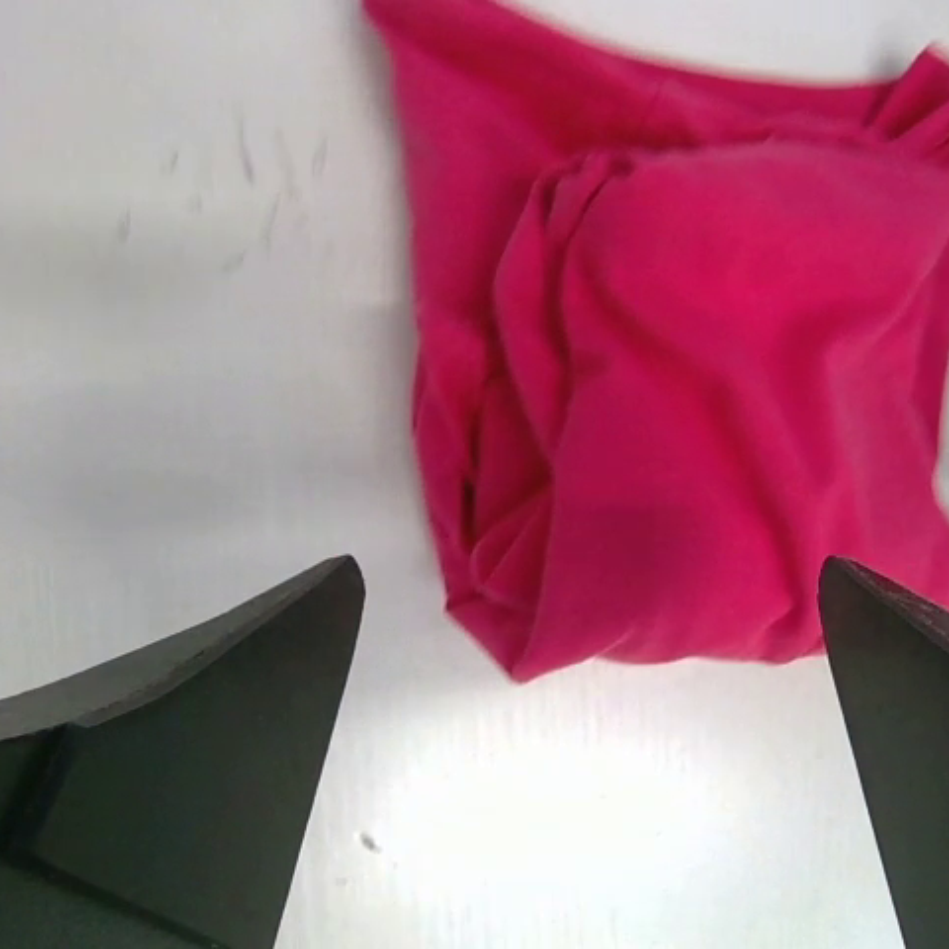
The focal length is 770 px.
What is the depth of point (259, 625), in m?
0.106
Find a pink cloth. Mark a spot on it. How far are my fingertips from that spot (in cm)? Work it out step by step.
Where the fingertips would meet: pixel (576, 583), depth ~ 14.9 cm
Pink cloth: pixel (690, 277), depth ~ 19.3 cm
Forward = object depth - fingertip depth = 19.3 - 14.9 = 4.4 cm
Right of the fingertips ~ 2.8 cm
Down from the fingertips ~ -7.2 cm
Distance = sqrt(forward**2 + right**2 + down**2) = sqrt(4.4**2 + 2.8**2 + (-7.2)**2) = 8.9 cm
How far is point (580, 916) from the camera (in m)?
0.244
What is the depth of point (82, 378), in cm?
20.5
